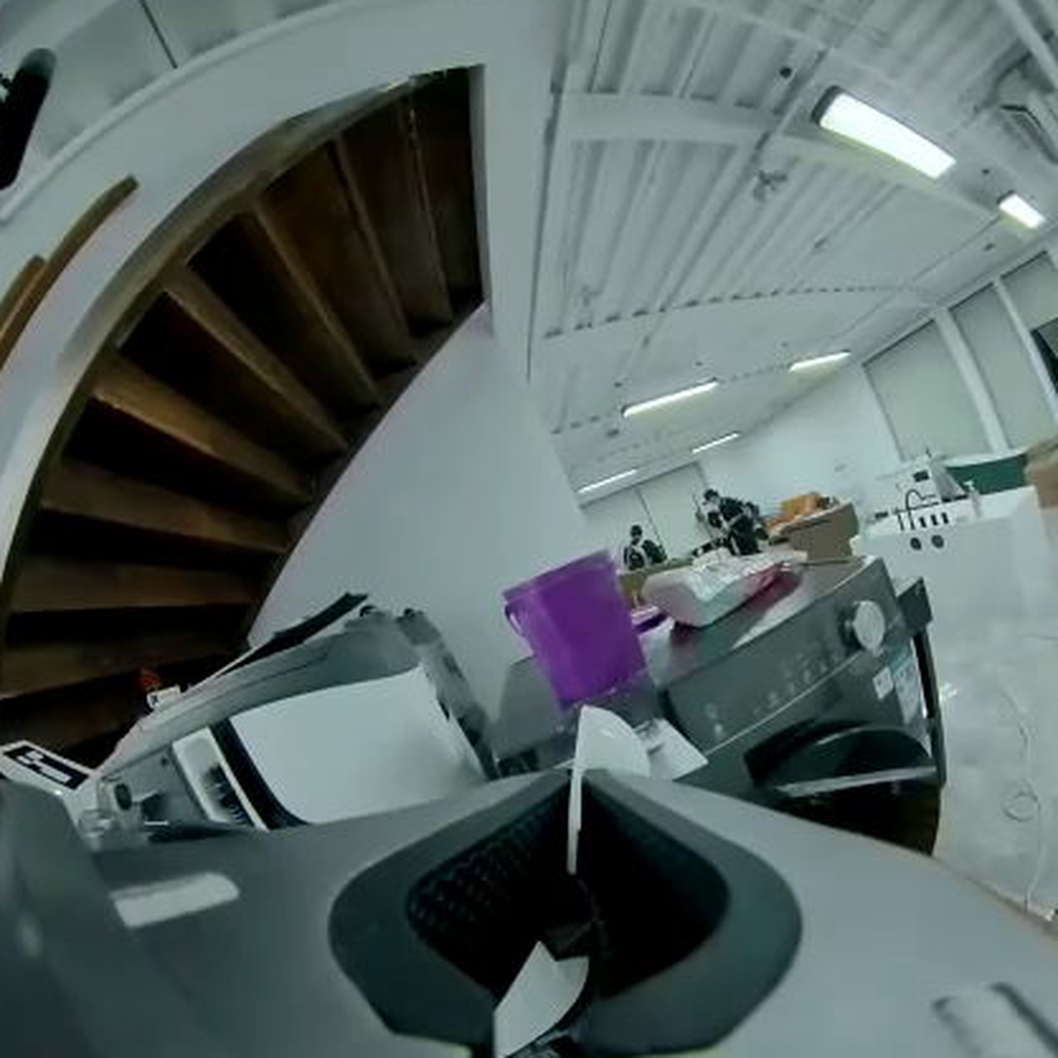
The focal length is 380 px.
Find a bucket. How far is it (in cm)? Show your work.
Location: (572, 612)
Edges: (534, 649), (628, 610)
Apparent span = sqrt((628 - 534)**2 + (649 - 610)**2) = 102 px
Actual span ~ 13.2 cm
Distance from the camera = focal length * actual span / apparent span = 380 * 13.2 / 102 = 49.2 cm
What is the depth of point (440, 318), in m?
1.591
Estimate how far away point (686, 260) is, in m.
2.028
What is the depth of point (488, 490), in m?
1.831
